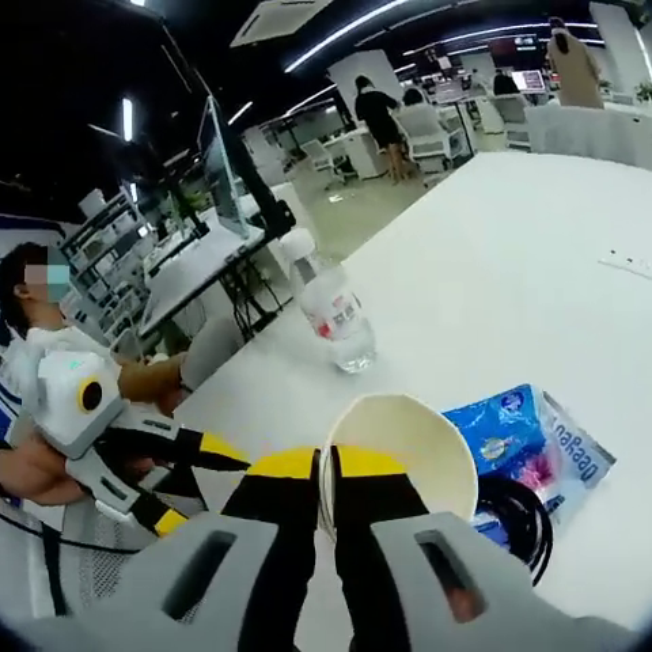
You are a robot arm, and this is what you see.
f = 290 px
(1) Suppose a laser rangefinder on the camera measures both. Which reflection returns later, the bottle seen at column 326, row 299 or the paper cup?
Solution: The bottle.
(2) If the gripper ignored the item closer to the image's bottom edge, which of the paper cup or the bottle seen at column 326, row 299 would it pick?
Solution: The bottle.
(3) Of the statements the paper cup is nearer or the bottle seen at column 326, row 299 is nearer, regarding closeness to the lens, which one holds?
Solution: The paper cup is nearer.
